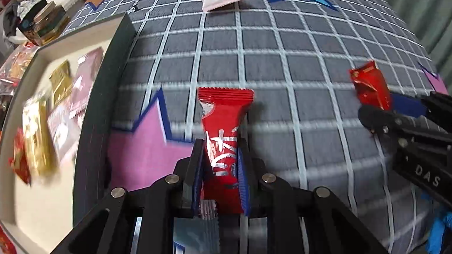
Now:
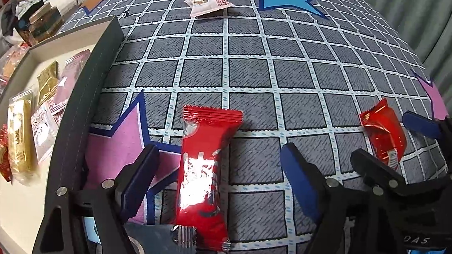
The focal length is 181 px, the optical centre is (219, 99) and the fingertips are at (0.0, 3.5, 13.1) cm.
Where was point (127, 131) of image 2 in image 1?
[149, 128]
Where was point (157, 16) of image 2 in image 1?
[167, 10]
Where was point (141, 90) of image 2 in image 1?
[159, 87]
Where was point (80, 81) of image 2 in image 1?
[99, 80]
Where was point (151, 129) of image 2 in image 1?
[173, 124]
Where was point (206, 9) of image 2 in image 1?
[218, 3]
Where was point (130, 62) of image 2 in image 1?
[145, 58]
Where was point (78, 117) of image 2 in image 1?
[99, 115]
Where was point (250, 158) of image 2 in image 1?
[267, 145]
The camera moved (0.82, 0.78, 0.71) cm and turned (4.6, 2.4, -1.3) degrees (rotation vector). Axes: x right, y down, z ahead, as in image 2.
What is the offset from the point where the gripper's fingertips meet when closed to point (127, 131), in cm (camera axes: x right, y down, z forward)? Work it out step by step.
Same point in image 1: (149, 128)
Lens distortion: too large to triangulate
Depth ≈ 12.7 cm
Right of the camera ≈ -7.2 cm
Down from the camera ≈ 2.6 cm
Offset = (right, down, depth) - fingertips = (-7.2, 2.6, 12.7) - (0.0, 3.5, 13.1) = (-7.2, -0.9, -0.4) cm
Between the fingers? no
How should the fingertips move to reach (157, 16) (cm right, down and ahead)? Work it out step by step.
Same point in image 1: (167, 10)
Lens distortion: too large to triangulate
Depth ≈ 22.5 cm
Right of the camera ≈ -8.8 cm
Down from the camera ≈ -11.7 cm
Offset = (right, down, depth) - fingertips = (-8.8, -11.7, 22.5) - (0.0, 3.5, 13.1) = (-8.8, -15.2, 9.4) cm
Between the fingers? no
